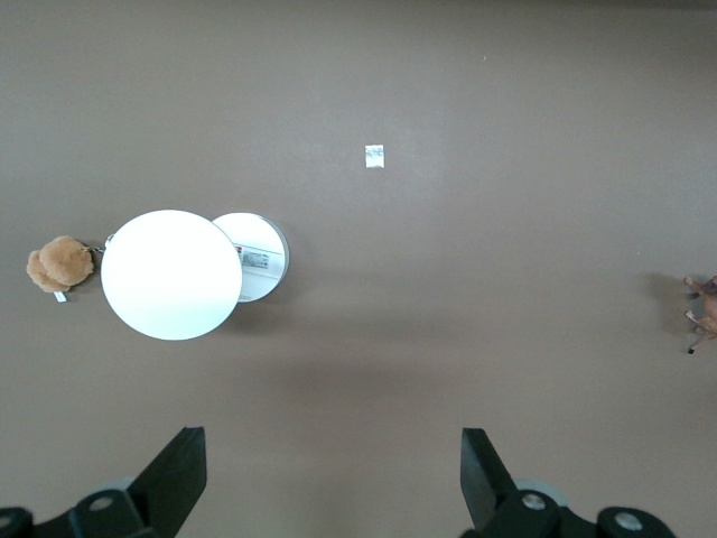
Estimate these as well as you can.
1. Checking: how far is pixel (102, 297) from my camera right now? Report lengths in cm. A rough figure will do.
60
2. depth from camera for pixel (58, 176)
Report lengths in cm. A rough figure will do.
58
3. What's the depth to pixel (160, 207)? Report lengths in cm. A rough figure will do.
59
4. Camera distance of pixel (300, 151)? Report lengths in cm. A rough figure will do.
58
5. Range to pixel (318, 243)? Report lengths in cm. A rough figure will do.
60
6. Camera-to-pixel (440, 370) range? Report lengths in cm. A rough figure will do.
62
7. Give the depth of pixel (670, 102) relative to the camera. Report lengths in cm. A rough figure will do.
58
